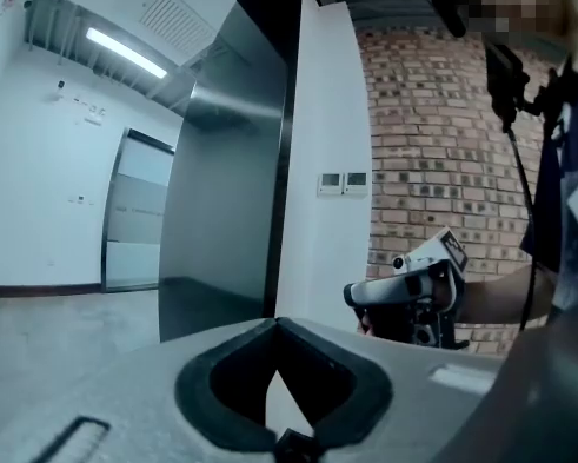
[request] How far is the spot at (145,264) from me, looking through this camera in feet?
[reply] Approx. 7.5 ft.
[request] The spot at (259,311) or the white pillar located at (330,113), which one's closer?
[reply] The spot at (259,311).
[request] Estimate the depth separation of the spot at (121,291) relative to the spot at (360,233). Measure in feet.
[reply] Approx. 4.3 ft.
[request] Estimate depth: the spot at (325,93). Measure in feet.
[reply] Approx. 2.2 ft.
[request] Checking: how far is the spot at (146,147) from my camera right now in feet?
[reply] Approx. 7.3 ft.
